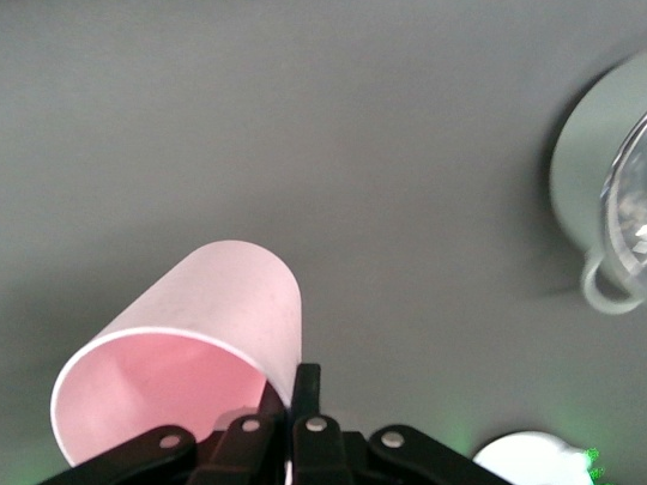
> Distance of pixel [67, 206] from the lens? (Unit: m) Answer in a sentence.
From where the picture was taken, pixel [67, 206] is about 0.578 m away.
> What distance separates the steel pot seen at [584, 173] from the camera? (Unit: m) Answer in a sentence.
Seen from the camera, the steel pot seen at [584, 173] lies at a depth of 0.450 m.
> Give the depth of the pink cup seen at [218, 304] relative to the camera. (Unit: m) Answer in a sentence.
Measured from the camera, the pink cup seen at [218, 304] is 0.143 m away.
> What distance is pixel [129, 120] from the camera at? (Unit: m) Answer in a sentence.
The z-distance from the camera to pixel [129, 120] is 0.531 m.
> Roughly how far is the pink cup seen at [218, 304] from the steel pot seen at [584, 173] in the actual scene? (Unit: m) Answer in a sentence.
The distance of the pink cup seen at [218, 304] from the steel pot seen at [584, 173] is about 0.428 m.
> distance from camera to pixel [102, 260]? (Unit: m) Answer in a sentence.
Pixel [102, 260] sits 0.608 m from the camera.
